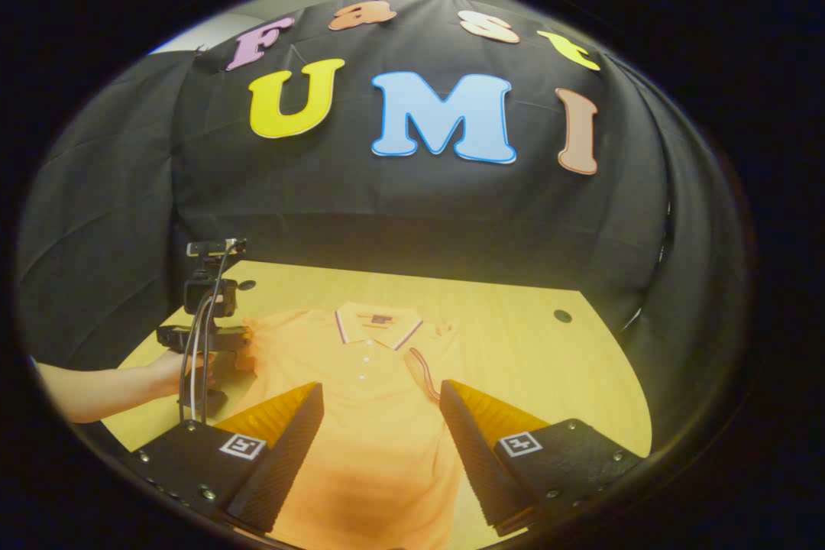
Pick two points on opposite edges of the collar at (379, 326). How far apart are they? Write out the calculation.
Real span ≈ 16.1 cm
Edge pixels: (336, 321), (414, 331)
Apparent span = √((414 - 336)² + (331 - 321)²) = 79 px
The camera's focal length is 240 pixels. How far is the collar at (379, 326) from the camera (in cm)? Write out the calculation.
Distance = focal length × real span / apparent span = 240 × 16.1 / 79 = 48.9 cm
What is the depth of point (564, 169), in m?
0.444
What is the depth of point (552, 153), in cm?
43.3
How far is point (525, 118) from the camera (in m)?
0.402
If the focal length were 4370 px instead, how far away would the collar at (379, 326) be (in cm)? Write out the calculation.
Distance = focal length × real span / apparent span = 4370 × 16.1 / 79 = 890.6 cm
